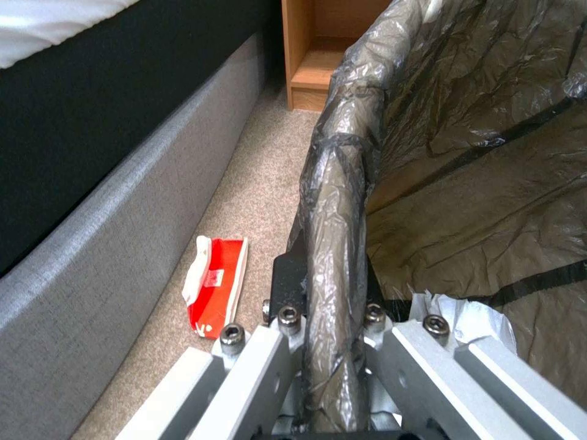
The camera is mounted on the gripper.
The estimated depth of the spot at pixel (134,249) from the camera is 19.3 inches.
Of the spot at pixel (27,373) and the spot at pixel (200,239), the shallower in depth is the spot at pixel (27,373).
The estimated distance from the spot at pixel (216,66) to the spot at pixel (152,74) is 6.7 inches.
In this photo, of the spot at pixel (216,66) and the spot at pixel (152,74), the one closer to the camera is the spot at pixel (152,74).
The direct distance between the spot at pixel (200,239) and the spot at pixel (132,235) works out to 4.6 inches.
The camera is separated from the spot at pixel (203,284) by 21.3 inches.
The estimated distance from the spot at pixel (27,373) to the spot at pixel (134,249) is 6.9 inches.
